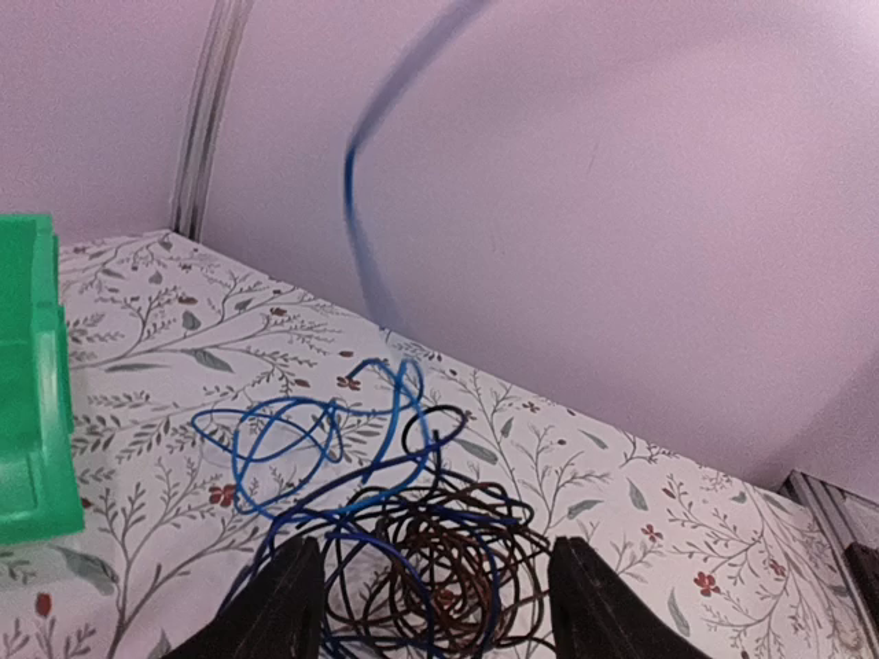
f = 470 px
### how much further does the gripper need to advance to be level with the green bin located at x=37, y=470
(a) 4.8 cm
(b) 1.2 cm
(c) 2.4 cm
(b) 1.2 cm

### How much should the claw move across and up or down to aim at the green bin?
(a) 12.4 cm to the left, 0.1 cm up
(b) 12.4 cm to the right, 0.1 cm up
(a) 12.4 cm to the left, 0.1 cm up

